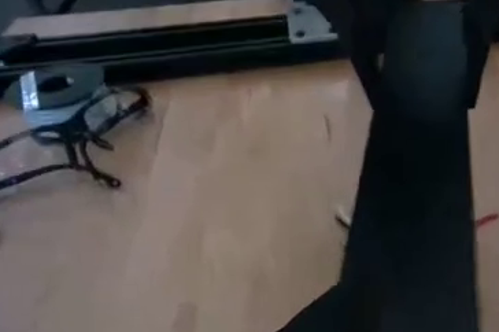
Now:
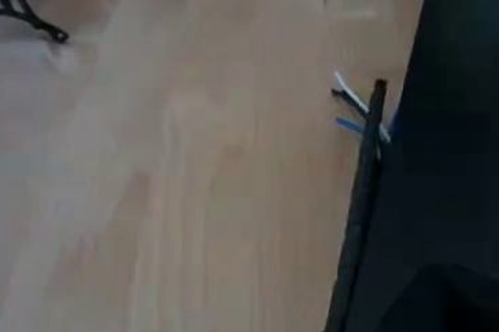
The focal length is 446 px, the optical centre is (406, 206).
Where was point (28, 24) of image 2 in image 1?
[89, 174]
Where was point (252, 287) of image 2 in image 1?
out of view
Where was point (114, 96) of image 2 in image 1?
[160, 234]
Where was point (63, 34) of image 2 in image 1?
[117, 182]
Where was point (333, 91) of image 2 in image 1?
[339, 220]
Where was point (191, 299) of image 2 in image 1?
out of view
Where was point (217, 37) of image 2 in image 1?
[240, 174]
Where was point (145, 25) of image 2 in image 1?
[182, 166]
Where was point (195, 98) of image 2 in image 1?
[225, 231]
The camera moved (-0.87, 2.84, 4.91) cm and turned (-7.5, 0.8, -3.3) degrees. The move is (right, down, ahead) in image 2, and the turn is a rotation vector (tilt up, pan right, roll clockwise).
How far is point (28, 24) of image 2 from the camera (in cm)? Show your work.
Match in image 1: (89, 174)
Lens distortion: too large to triangulate
Depth by eye ≈ 25.8 cm
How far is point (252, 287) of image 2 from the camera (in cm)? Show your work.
Match in image 1: out of view, so can't triangulate
Depth by eye ≈ 16.5 cm
